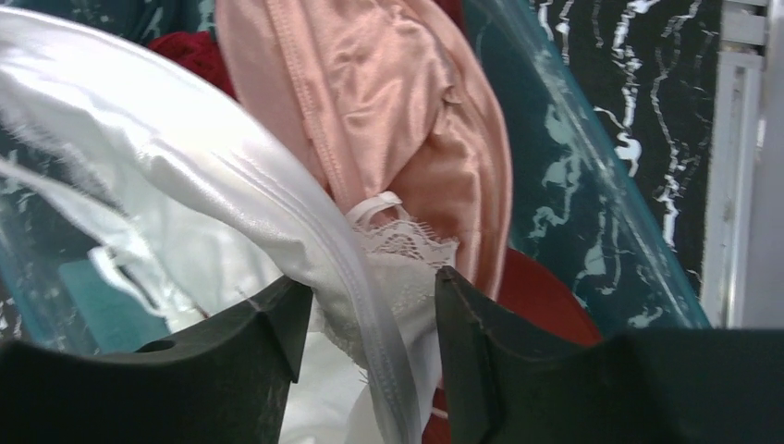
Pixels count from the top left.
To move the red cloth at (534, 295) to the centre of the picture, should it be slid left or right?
left
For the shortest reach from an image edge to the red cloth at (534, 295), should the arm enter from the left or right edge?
right
